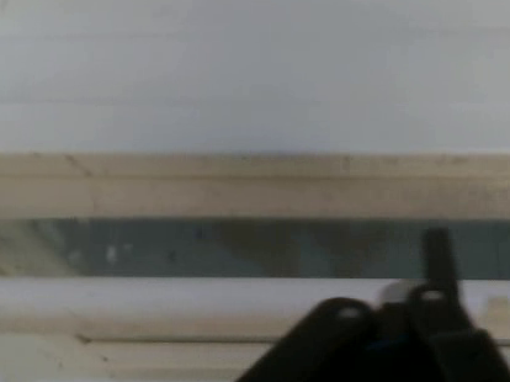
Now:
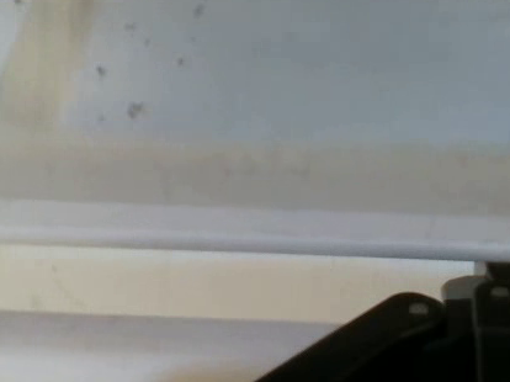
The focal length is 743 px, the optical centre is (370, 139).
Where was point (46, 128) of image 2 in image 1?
out of view
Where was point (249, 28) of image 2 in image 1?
out of view
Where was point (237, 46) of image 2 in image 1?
out of view
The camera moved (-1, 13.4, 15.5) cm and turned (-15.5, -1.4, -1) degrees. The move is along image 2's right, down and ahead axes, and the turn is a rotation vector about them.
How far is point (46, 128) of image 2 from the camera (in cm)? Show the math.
Match in image 1: out of view, so can't triangulate
Depth by eye ≈ 37.7 cm
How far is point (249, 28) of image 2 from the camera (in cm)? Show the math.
Match in image 1: out of view, so can't triangulate
Depth by eye ≈ 38.9 cm
